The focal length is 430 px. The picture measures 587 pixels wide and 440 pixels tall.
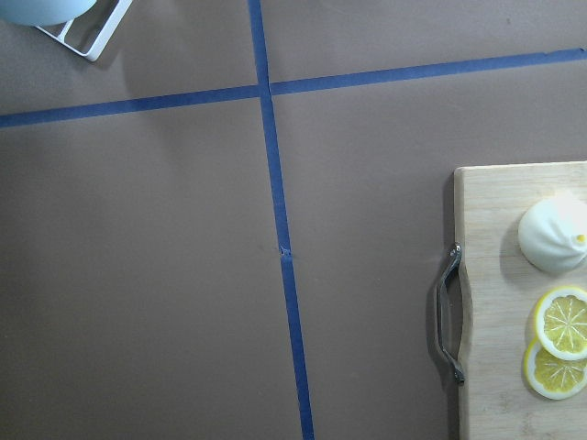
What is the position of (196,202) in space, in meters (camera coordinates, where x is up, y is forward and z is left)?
(0.017, 0.347, 0.079)

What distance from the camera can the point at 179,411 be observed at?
35.7 cm

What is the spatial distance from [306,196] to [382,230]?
6.9 cm

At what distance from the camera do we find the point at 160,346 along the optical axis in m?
0.353

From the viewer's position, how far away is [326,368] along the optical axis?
1.179ft

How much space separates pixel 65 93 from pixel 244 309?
0.225 m

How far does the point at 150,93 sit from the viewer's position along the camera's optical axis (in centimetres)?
34.1

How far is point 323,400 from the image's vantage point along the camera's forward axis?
0.361m

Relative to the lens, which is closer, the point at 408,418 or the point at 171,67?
the point at 171,67

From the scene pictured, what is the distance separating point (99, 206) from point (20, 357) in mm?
142

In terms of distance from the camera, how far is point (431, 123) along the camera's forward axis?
35.0 cm

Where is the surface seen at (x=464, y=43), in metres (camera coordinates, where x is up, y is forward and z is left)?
(0.146, 0.347, -0.139)

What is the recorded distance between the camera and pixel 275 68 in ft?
1.125

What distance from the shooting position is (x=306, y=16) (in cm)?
34.1

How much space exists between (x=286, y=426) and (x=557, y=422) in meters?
0.225

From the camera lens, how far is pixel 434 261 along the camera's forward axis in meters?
0.357

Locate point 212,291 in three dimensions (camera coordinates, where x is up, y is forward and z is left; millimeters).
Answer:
(-57, 352, 67)

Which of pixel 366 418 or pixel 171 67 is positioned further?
pixel 366 418

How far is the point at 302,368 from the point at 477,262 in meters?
0.168

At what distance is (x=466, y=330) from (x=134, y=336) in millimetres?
274
